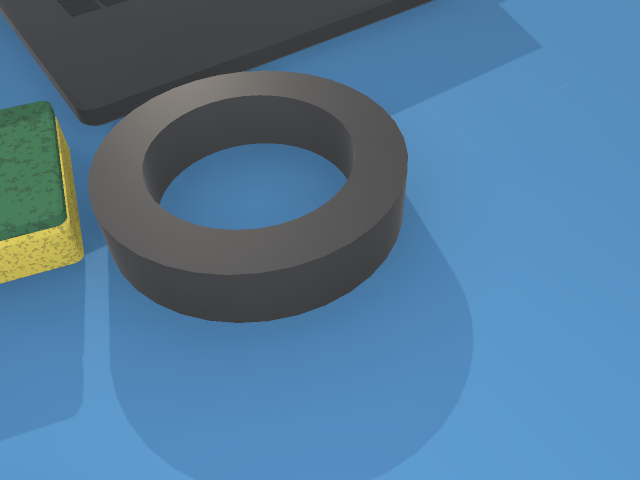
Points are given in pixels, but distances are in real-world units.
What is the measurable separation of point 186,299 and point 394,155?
0.287ft

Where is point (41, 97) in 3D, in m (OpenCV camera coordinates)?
(-0.134, -0.068, 0.291)

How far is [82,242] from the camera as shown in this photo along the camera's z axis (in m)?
0.220

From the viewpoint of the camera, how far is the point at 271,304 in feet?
0.625

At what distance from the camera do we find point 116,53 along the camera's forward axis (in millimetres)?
294

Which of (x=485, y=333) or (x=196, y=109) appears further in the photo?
(x=196, y=109)

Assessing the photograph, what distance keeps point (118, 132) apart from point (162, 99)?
0.082 ft

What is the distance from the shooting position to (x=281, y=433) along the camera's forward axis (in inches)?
6.68

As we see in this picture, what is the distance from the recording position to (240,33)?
0.999 ft

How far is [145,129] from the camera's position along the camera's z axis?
9.05 inches

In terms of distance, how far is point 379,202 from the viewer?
0.198 metres

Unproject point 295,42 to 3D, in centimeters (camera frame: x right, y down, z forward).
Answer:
(-1.2, -10.0, 30.7)

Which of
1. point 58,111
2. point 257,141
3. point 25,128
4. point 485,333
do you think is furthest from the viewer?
point 58,111

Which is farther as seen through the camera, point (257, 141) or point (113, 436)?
point (257, 141)

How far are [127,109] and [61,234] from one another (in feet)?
0.300

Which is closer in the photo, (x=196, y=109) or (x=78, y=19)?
(x=196, y=109)

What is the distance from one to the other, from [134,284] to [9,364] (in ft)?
0.145

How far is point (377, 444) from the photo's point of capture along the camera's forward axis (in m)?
0.167

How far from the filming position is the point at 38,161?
0.709ft

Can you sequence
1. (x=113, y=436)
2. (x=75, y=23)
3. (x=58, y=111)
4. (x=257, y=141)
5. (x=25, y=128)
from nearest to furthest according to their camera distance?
(x=113, y=436) < (x=25, y=128) < (x=257, y=141) < (x=58, y=111) < (x=75, y=23)

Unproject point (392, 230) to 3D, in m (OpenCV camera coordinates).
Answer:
(0.025, -0.003, 0.208)

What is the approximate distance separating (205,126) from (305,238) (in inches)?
3.36

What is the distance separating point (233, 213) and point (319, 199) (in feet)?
0.110
